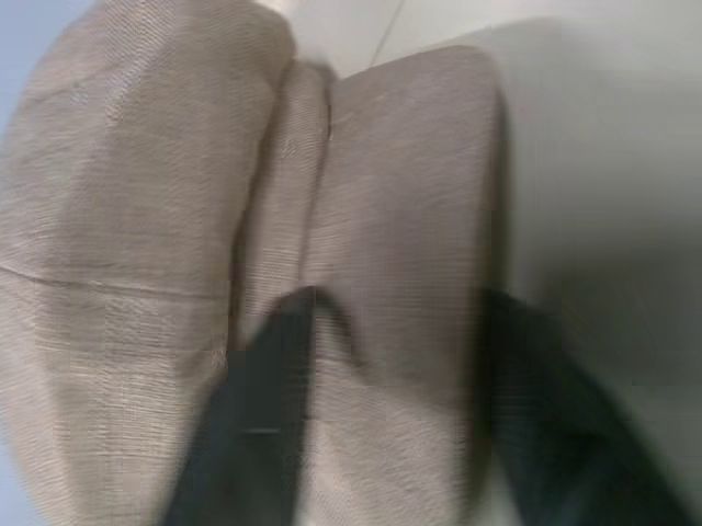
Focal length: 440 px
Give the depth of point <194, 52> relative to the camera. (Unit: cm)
approximately 10.4 cm

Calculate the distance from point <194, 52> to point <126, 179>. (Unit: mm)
approximately 35 mm

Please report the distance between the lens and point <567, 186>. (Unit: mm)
approximately 94 mm

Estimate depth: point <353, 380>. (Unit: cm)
approximately 10.1 cm

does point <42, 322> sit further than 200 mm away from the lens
no

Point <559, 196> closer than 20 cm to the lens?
yes

